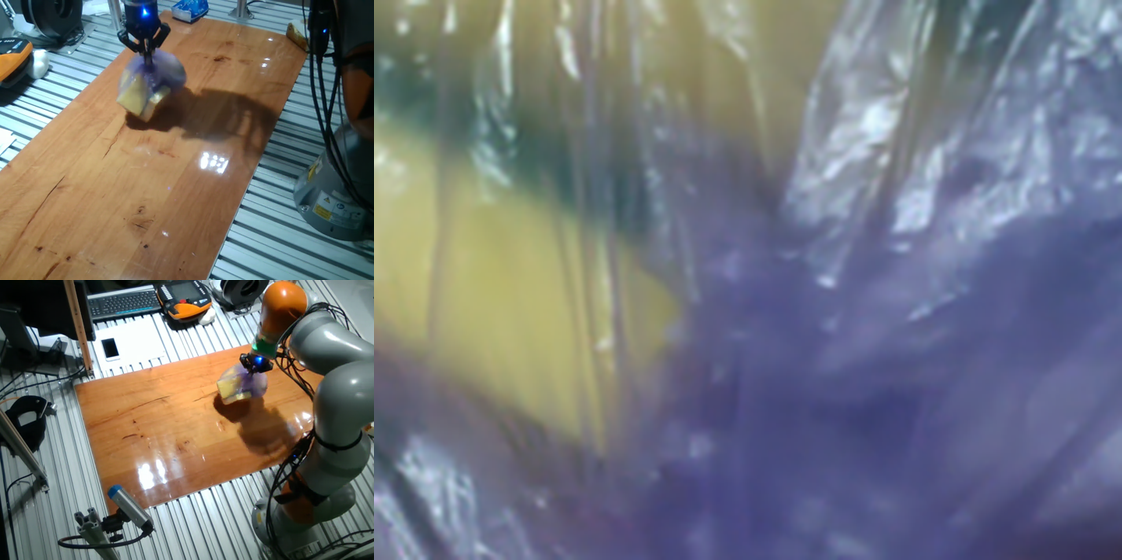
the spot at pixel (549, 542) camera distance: 0.18 metres
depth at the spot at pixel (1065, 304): 0.17 metres
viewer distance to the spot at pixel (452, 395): 0.18 metres
